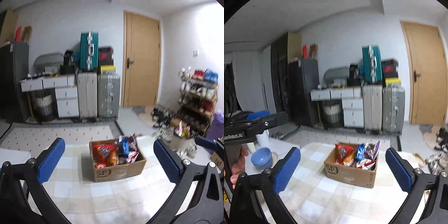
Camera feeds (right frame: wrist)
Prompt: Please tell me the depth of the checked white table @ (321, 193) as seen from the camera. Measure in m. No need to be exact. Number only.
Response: 0.3

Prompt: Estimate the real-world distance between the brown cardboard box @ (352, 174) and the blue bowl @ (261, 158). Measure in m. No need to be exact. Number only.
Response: 0.7

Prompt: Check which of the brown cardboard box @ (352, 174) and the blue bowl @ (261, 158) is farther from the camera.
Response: blue bowl

